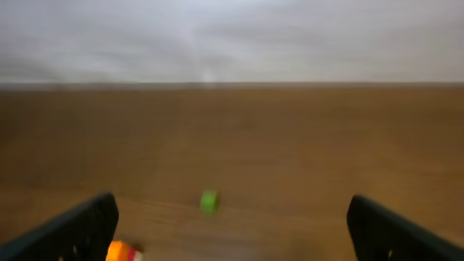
What's the green cube seen at <209, 201>'s width? Answer in cm. Answer in a sentence. -> The green cube seen at <209, 201> measures 3.8cm across.
Give the depth of the green cube seen at <209, 201> relative to the camera. Answer in cm. Answer in a sentence. -> The green cube seen at <209, 201> is at a depth of 46.3cm.
